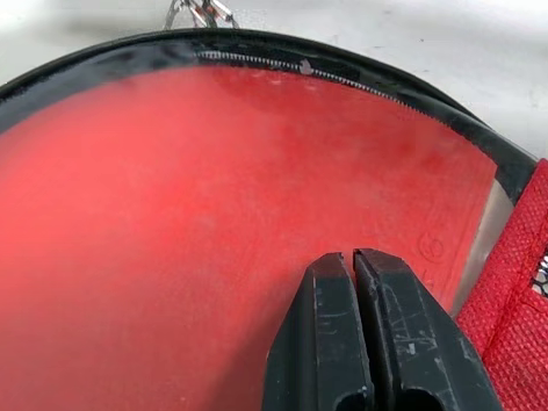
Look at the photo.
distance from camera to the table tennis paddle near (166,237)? 12.0cm from the camera.
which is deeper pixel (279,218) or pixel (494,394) Pixel (279,218) is further away.
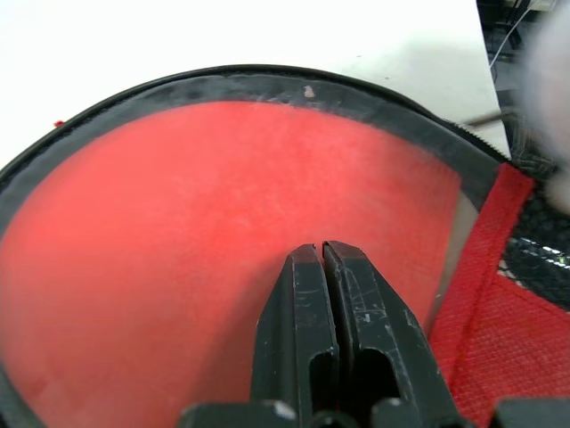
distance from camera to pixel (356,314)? 6.6cm from the camera.
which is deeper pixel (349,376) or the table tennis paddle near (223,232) The table tennis paddle near (223,232) is further away.
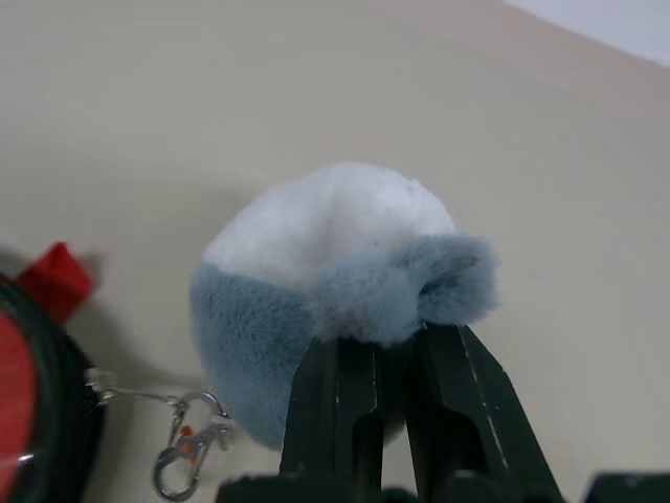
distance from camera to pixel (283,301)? 9.2cm from the camera.
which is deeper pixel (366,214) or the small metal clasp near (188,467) The small metal clasp near (188,467) is further away.
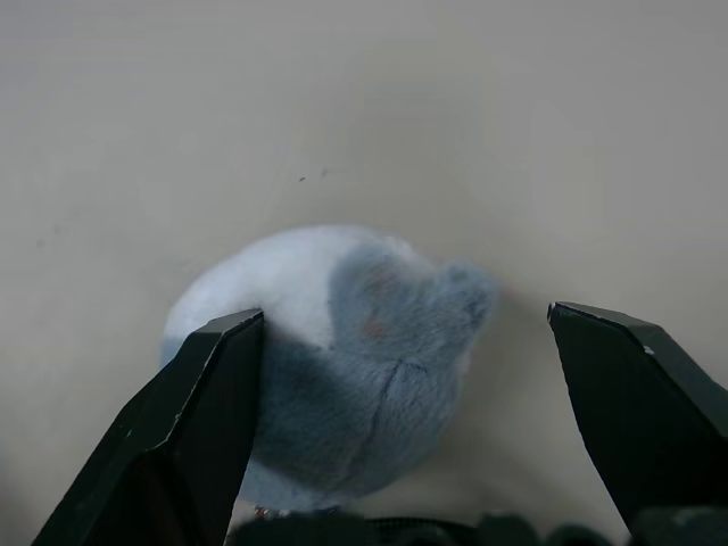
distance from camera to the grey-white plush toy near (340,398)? 8.7cm from the camera.
